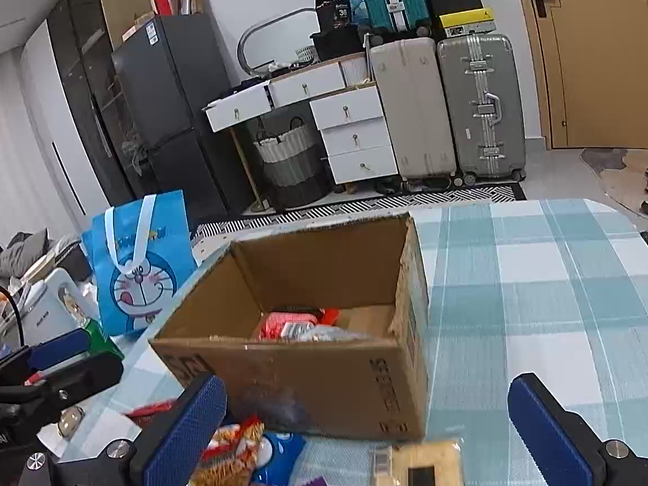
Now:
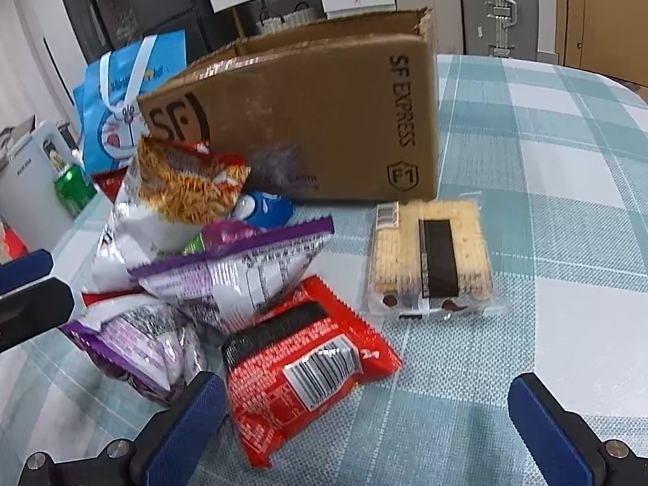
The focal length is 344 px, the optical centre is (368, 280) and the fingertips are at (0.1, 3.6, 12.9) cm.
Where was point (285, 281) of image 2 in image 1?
out of view
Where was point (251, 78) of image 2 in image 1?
[252, 359]
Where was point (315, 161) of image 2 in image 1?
[318, 416]
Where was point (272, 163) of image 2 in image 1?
[280, 408]
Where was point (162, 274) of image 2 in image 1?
out of view
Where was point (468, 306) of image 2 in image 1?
out of view
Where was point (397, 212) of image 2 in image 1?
[391, 459]
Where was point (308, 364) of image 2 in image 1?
out of view
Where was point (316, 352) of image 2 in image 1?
out of view
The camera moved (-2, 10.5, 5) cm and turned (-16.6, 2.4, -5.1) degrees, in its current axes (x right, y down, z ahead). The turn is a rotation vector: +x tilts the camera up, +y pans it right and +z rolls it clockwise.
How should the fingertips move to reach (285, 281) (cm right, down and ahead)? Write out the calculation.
Same point in image 1: out of view, so can't triangulate
Depth ≈ 15.4 cm
Right of the camera = (x − centre x) × depth ÷ focal length = (285 − 368) × 15.4 ÷ 344 = -3.7 cm
Down from the camera = (y − centre y) × depth ÷ focal length = (281 − 280) × 15.4 ÷ 344 = 0.0 cm
Offset = (right, down, depth) − fingertips = (-3.7, 0.0, 15.4) − (0.1, 3.6, 12.9) = (-3.8, -3.6, 2.5) cm
Would the fingertips close on that exact spot? no
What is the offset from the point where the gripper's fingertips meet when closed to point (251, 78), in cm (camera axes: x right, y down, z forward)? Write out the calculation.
Same point in image 1: (252, 359)
Lens distortion: too large to triangulate
Depth ≈ 17.5 cm
Right of the camera ≈ -7.1 cm
Down from the camera ≈ -12.4 cm
Offset = (right, down, depth) − fingertips = (-7.1, -12.4, 17.5) − (0.1, 3.6, 12.9) = (-7.2, -16.0, 4.6) cm
Would the fingertips close on that exact spot? no
